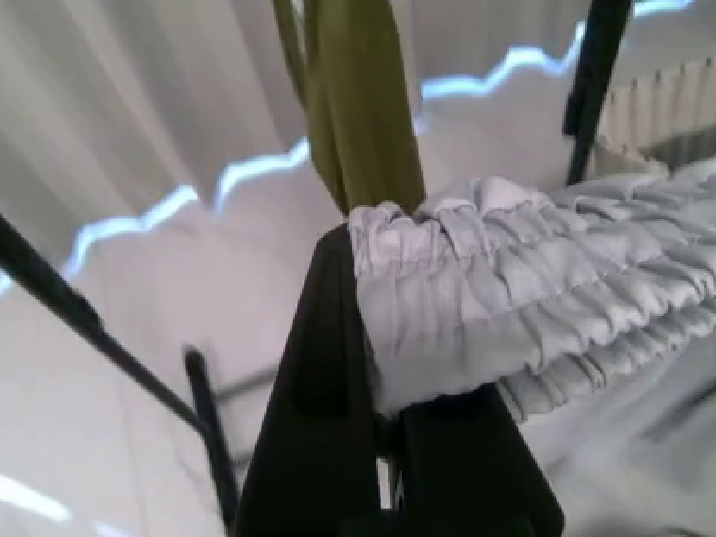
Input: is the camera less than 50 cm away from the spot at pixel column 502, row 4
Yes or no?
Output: no
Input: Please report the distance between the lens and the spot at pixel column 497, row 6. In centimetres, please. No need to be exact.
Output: 135 cm
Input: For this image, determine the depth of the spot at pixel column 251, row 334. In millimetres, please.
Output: 1191 mm
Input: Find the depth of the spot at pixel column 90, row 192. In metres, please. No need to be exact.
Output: 1.30 m
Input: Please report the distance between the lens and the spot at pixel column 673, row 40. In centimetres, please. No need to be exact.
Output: 154 cm
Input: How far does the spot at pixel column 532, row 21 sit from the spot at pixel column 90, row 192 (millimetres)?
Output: 1184 mm
